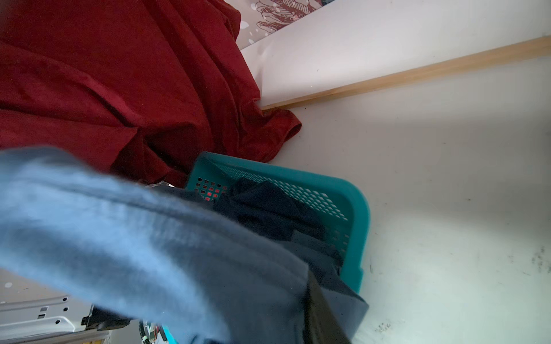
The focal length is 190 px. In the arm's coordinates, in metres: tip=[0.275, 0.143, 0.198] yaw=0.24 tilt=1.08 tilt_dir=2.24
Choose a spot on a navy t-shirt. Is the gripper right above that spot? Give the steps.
Navy t-shirt: at (268, 208)
Where the gripper would land: (341, 278)
Error right in the picture ≈ -0.112 m
Error up in the picture ≈ 0.082 m
Picture right, in the arm's axes = (cos(yaw), sin(yaw)) = (cos(0.24), sin(0.24)) = (0.971, 0.238)
Picture up, in the arm's axes = (-sin(yaw), cos(yaw)) = (-0.238, 0.971)
Move = error right · picture right + error up · picture up = -0.112 · (0.971, 0.238) + 0.082 · (-0.238, 0.971) = (-0.128, 0.053) m
Target = tip + move = (0.275, 0.143) + (-0.128, 0.053) = (0.147, 0.196) m
Length of the move = √((-0.128)² + 0.053²) = 0.139 m
Lined up (within 0.02 m)? 0.139 ≥ 0.02, so no
